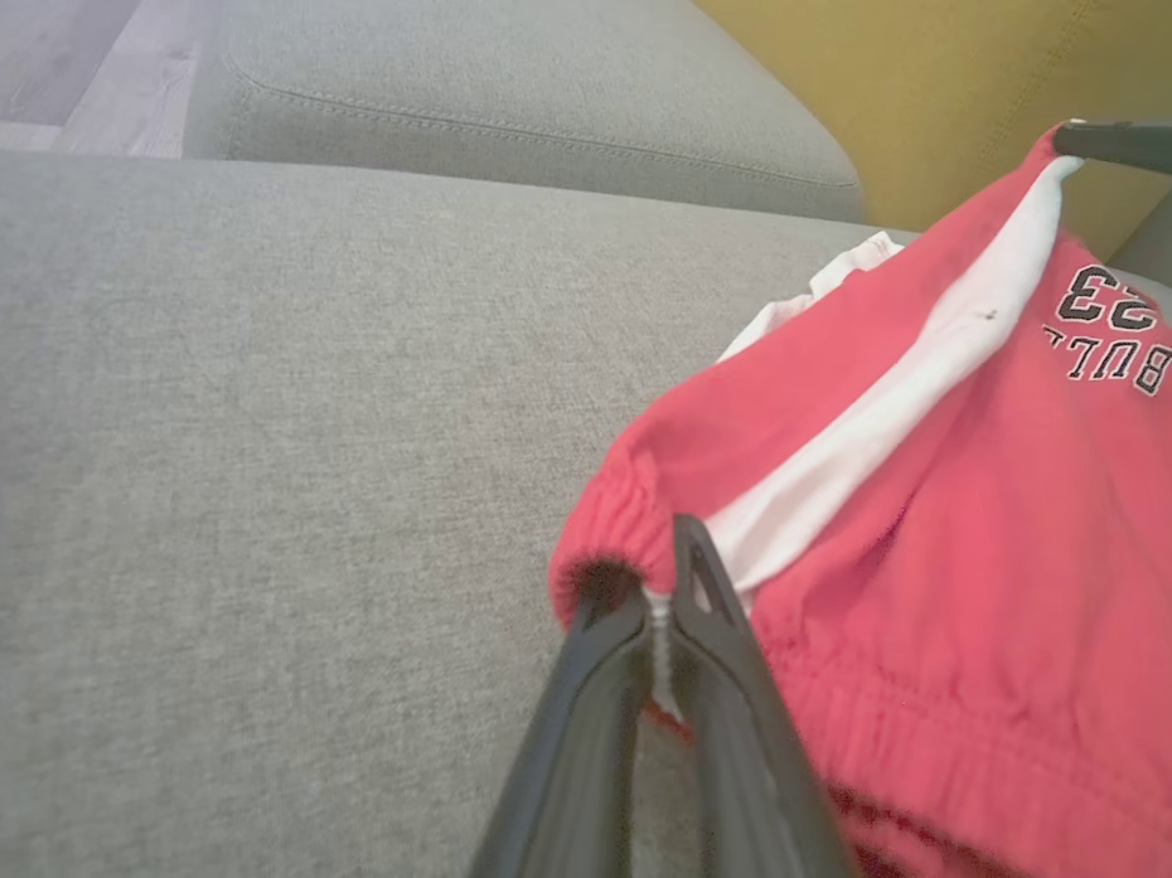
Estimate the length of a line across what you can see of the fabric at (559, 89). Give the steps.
Physical size ~ 50.3 cm
Edges: (205, 55), (809, 114)
Size in pixels = sqrt((809 - 205)**2 + (114 - 55)**2) = 607 px
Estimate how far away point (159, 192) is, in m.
0.208
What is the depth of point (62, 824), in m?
0.092
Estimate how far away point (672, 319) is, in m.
0.231
